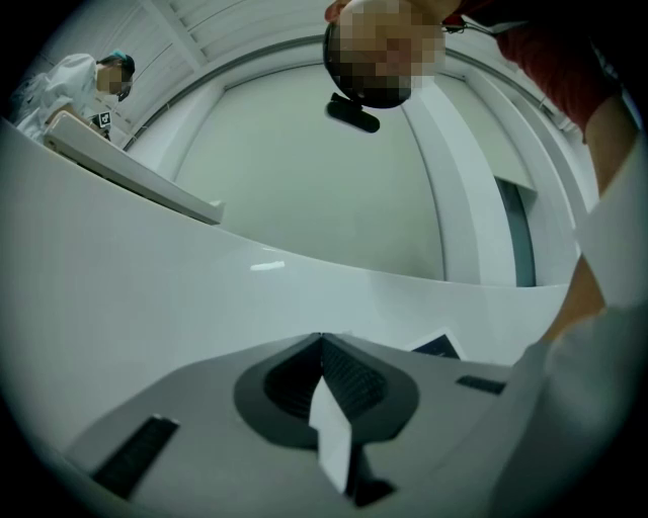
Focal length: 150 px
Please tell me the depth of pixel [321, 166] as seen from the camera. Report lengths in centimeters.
approximately 63.4 cm
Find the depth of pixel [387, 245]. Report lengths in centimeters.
approximately 54.3 cm
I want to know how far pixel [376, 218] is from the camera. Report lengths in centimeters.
approximately 56.5 cm
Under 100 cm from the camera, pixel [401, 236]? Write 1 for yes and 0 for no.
1
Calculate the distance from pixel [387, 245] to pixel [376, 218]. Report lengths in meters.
approximately 0.115 m
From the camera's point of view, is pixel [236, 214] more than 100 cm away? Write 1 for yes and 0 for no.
0
